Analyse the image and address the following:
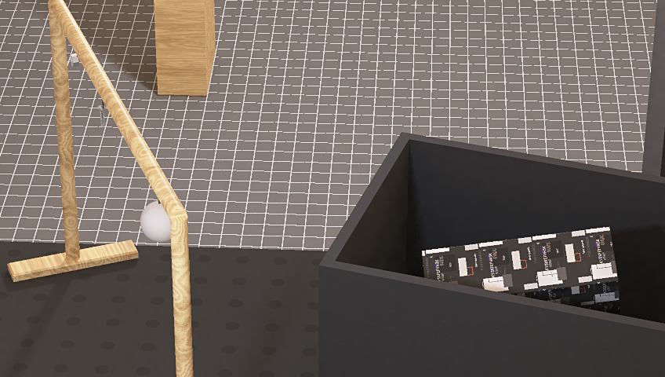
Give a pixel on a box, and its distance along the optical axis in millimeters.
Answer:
(536, 268), 2431 millimeters

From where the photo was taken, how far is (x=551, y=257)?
2.436m

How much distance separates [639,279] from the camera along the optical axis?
8.517ft

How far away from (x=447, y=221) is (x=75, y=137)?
7.675 feet

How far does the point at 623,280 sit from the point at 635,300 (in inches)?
1.19

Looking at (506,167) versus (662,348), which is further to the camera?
(506,167)

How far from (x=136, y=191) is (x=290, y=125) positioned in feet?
1.395

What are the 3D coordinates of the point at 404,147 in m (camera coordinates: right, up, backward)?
(0.084, 0.048, -2.587)

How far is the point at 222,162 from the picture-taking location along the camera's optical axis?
4782 millimetres

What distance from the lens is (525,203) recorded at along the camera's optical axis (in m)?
2.595

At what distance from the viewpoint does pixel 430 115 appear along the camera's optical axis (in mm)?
4963

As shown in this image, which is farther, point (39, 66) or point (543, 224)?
point (39, 66)

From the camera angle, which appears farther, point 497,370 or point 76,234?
point 76,234

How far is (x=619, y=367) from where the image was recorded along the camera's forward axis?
2314mm

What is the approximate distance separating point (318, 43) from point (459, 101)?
16.63 inches

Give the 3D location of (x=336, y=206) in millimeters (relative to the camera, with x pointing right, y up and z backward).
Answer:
(7, -37, -4635)

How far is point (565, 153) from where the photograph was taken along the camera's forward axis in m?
4.822

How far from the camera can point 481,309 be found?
91.89 inches
